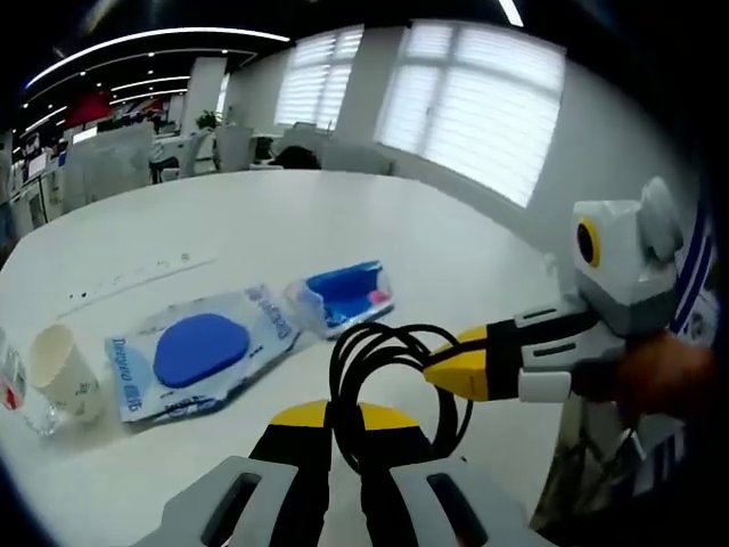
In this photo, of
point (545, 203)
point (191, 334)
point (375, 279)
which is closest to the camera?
point (191, 334)

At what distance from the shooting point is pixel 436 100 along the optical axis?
72.56 inches

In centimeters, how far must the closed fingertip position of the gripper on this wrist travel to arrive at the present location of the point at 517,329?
11.3

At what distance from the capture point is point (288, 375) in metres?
0.230

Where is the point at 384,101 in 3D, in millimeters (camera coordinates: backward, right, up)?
(-2269, 363, 2287)

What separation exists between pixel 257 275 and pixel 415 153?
8.363 feet

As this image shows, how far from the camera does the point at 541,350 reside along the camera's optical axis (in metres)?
0.100

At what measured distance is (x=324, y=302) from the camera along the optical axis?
30.0 cm

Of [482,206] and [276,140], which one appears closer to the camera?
[482,206]

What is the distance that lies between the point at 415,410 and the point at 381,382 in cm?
5.0

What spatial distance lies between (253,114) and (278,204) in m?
5.032

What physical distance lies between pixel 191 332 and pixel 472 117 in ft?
8.475

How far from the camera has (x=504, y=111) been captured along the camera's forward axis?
1.409 m

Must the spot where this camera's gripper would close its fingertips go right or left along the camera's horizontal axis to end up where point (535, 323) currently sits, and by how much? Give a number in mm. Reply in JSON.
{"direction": "right", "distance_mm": 123}

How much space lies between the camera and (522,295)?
50.8 centimetres

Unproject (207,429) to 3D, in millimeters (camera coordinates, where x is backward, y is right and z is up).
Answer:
(-159, -131, -124)

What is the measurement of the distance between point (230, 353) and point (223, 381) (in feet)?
0.099

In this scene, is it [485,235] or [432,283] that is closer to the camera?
[432,283]

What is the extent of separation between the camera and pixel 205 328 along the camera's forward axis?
8.86 inches

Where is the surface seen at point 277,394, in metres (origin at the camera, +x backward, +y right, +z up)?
(-0.209, -0.075, -0.101)

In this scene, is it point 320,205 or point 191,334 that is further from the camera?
point 320,205

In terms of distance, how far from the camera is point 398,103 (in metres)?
2.157

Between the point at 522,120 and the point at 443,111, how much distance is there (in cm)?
83.6

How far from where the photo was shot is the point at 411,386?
9.91 inches

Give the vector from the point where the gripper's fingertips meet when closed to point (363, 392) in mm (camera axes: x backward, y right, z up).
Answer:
(-110, 12, -55)

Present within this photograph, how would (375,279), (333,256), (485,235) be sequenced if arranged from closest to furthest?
(375,279) < (333,256) < (485,235)

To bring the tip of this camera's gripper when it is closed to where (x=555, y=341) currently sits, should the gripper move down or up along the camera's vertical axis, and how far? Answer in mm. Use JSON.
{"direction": "up", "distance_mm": 21}
